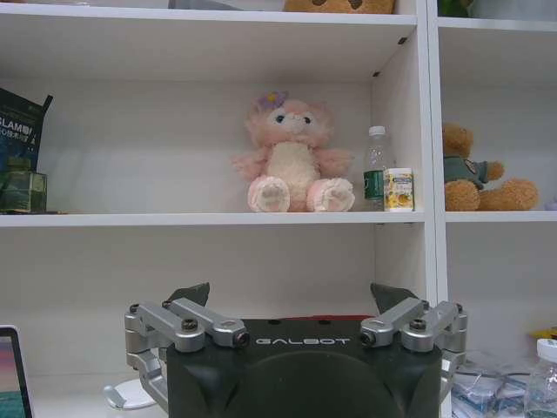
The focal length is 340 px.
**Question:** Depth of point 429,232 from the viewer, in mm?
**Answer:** 573 millimeters from the camera.

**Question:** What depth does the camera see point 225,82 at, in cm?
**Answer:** Point 225,82 sits about 80.4 centimeters away.

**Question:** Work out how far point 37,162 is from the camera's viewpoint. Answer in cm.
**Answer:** Roughly 76.8 centimeters.

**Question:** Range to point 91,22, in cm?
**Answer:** It's 56.6 centimeters away.

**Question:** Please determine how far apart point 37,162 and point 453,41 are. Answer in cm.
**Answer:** 91.5 centimeters

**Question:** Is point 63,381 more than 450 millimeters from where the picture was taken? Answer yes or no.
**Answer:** Yes

